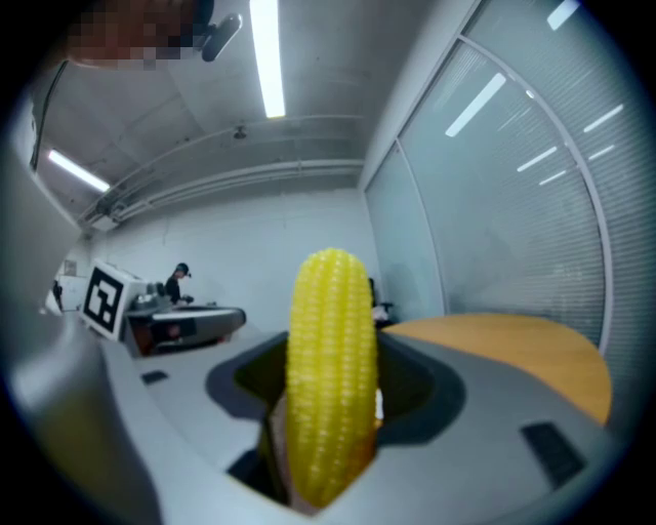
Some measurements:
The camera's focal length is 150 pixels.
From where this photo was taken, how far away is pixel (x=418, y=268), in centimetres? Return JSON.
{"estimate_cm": 137.2}

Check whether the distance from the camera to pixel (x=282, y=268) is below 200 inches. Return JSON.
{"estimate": true}

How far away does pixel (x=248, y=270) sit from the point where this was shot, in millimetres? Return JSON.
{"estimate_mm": 2230}

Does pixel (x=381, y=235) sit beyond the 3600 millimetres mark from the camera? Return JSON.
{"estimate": false}

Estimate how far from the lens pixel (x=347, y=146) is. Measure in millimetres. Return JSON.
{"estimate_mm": 2415}

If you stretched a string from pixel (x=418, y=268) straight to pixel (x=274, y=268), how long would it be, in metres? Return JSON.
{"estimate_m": 1.931}

